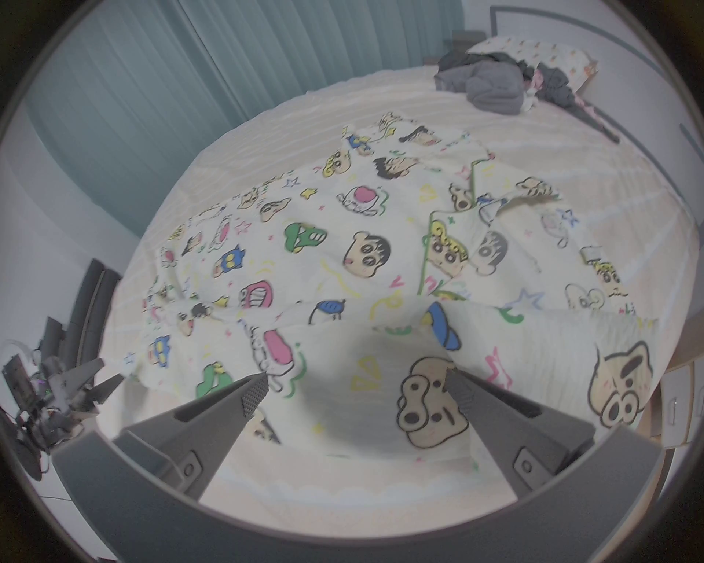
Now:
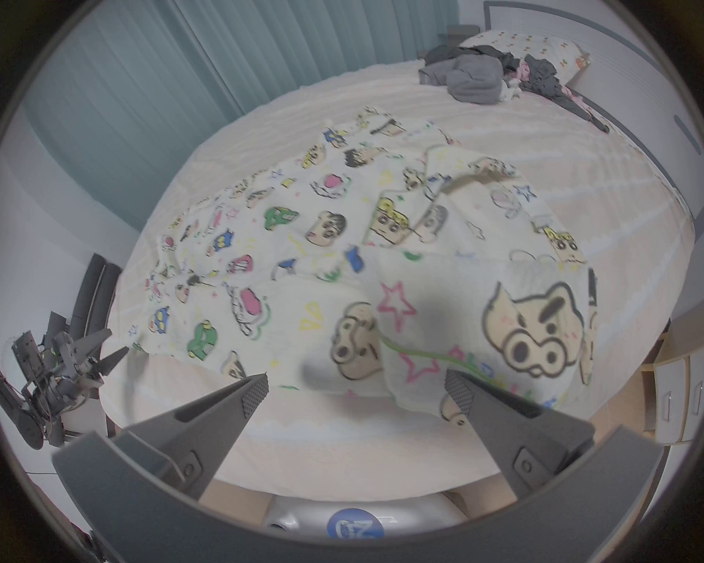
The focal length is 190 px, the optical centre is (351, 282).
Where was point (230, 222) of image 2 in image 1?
[241, 238]
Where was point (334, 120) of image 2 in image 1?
[355, 125]
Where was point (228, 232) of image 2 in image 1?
[238, 249]
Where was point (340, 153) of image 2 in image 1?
[367, 162]
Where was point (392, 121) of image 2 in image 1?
[422, 128]
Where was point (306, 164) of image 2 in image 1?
[328, 172]
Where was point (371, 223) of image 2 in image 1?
[425, 252]
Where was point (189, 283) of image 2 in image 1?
[194, 313]
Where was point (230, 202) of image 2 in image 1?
[238, 213]
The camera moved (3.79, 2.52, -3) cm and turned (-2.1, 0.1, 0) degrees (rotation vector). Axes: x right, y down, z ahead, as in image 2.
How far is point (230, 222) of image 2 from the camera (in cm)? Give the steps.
In image 1: (241, 238)
Lens distortion: too large to triangulate
Depth ≈ 25.1 cm
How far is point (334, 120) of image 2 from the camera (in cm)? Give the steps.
In image 1: (355, 125)
Lens distortion: too large to triangulate
Depth ≈ 33.4 cm
